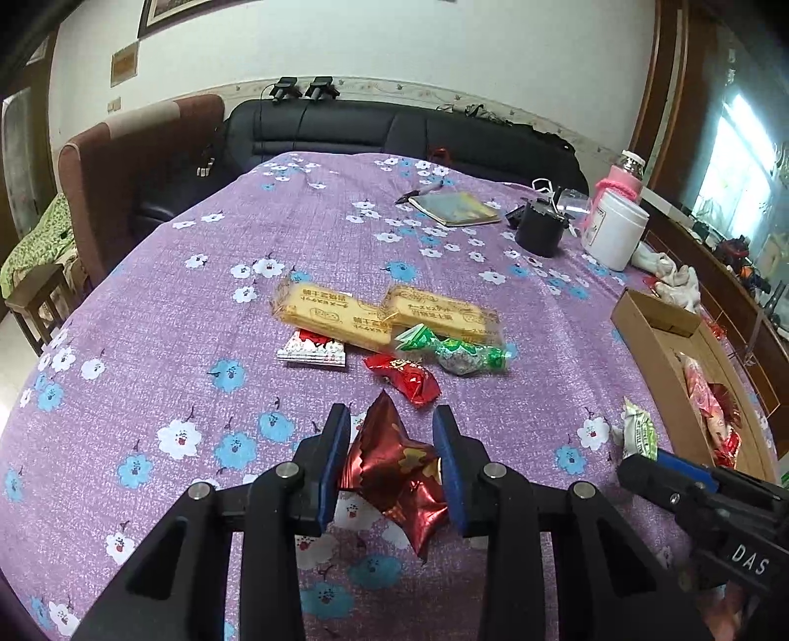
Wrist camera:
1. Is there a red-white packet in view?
yes
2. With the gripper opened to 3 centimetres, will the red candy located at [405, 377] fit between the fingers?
yes
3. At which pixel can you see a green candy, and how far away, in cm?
[459, 353], 17.4 centimetres
